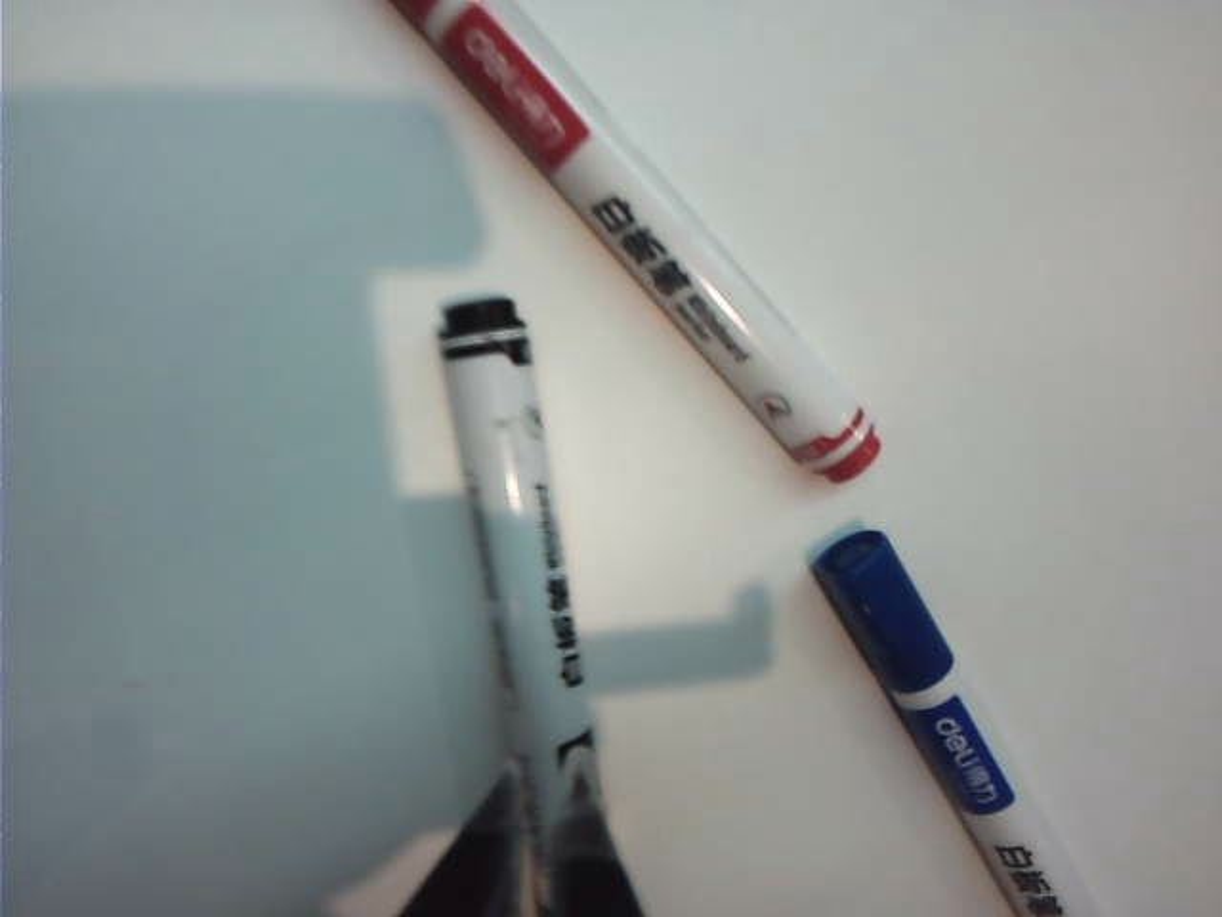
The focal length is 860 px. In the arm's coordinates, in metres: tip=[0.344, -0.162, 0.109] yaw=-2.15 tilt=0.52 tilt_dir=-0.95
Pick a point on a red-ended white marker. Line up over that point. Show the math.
Red-ended white marker: at (489, 42)
Going straight down, the gripper lands at: (504, 662)
Error right in the picture ≈ -0.005 m
Error up in the picture ≈ 0.105 m
Picture right, in the arm's axes = (cos(yaw), sin(yaw)) = (cos(-2.15), sin(-2.15)) = (-0.547, -0.837)
Picture up, in the arm's axes = (-sin(yaw), cos(yaw)) = (0.837, -0.547)
Move = error right × picture right + error up × picture up = -0.005 × (-0.547, -0.837) + 0.105 × (0.837, -0.547) = (0.091, -0.053) m
Target = tip + move = (0.344, -0.162) + (0.091, -0.053) = (0.435, -0.215) m
Length of the move = √(0.091² + (-0.053)²) = 0.105 m
Lined up before the move (within 0.02 m)? 0.105 ≥ 0.02, so no
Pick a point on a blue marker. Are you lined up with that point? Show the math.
Blue marker: at (860, 572)
Going straight down, the gripper lands at: (504, 662)
Error right in the picture ≈ 0.068 m
Error up in the picture ≈ 0.016 m
Picture right, in the arm's axes = (cos(yaw), sin(yaw)) = (cos(-2.15), sin(-2.15)) = (-0.547, -0.837)
Picture up, in the arm's axes = (-sin(yaw), cos(yaw)) = (0.837, -0.547)
Move = error right × picture right + error up × picture up = 0.068 × (-0.547, -0.837) + 0.016 × (0.837, -0.547) = (-0.024, -0.066) m
Target = tip + move = (0.344, -0.162) + (-0.024, -0.066) = (0.320, -0.228) m
Length of the move = √((-0.024)² + (-0.066)²) = 0.070 m
Lined up (within 0.02 m)? 0.070 ≥ 0.02, so no
